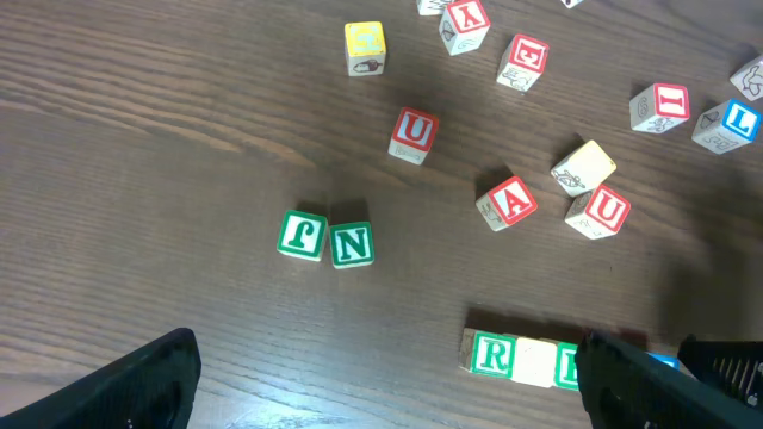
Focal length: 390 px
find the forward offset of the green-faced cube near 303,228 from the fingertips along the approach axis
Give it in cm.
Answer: ~17.0 centimeters
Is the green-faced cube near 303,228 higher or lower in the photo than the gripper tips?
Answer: higher
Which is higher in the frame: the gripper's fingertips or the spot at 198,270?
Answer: the spot at 198,270
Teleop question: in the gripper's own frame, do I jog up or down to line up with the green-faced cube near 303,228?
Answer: down
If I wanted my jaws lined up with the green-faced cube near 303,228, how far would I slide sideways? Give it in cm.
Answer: 5.6 centimeters left
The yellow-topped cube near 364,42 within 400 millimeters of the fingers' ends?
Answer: yep
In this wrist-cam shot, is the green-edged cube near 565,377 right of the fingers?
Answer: yep
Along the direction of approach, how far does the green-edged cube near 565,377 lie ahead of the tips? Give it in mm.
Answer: ~121 millimeters
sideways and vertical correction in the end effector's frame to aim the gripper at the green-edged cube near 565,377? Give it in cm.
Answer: 12.8 centimeters right, then 14.7 centimeters down
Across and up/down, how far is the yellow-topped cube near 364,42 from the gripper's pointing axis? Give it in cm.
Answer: 1.5 centimeters left, then 6.0 centimeters up
